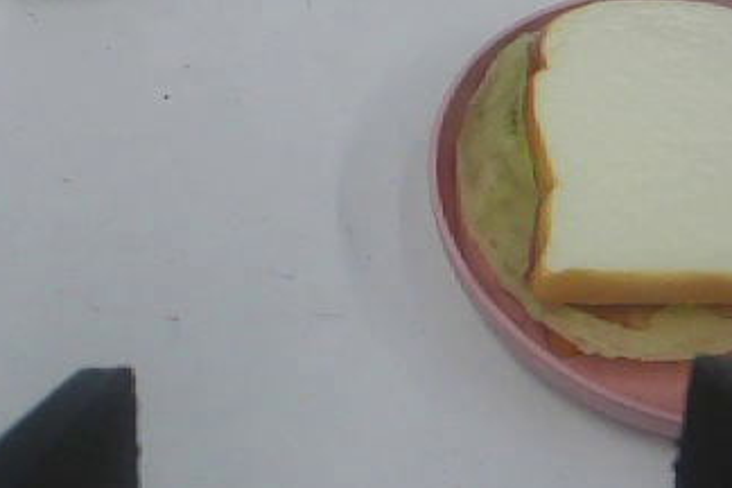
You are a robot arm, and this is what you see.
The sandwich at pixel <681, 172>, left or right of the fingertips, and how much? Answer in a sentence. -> The left/right gap between the gripper fingers and the sandwich at pixel <681, 172> measures 0.102 m right.
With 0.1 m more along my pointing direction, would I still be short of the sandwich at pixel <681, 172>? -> yes
